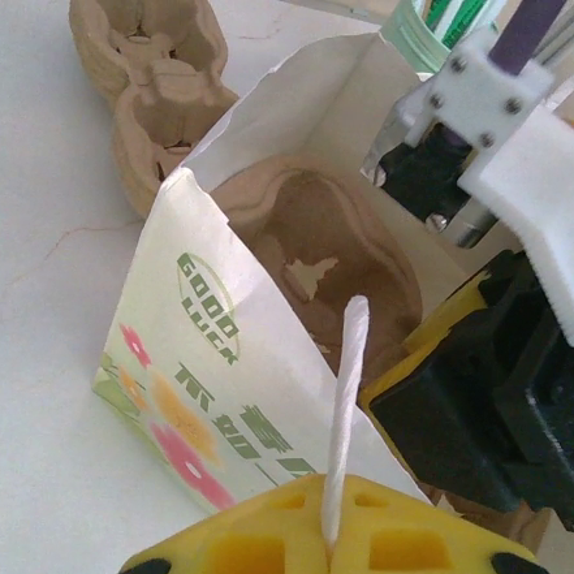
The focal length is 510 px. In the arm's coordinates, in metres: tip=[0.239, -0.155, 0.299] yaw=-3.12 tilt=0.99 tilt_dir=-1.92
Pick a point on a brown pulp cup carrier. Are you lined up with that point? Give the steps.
Brown pulp cup carrier: at (175, 104)
Spot straight below the gripper: (115, 540)
Error right in the picture ≈ -0.016 m (measured parallel to the ground, though from here the point appears right of the landing spot)
Error up in the picture ≈ 0.289 m
Picture right, in the arm's axes = (cos(yaw), sin(yaw)) = (cos(-3.12), sin(-3.12)) = (-1.000, -0.022)
Picture up, in the arm's axes = (-sin(yaw), cos(yaw)) = (0.022, -1.000)
Move = error right × picture right + error up × picture up = -0.016 × (-1.000, -0.022) + 0.289 × (0.022, -1.000) = (0.022, -0.289) m
New position = tip + move = (0.239, -0.155) + (0.022, -0.289) = (0.261, -0.444) m
Distance to move = √(0.022² + (-0.289)²) = 0.290 m
Lined up (within 0.02 m)? 0.290 ≥ 0.02, so no
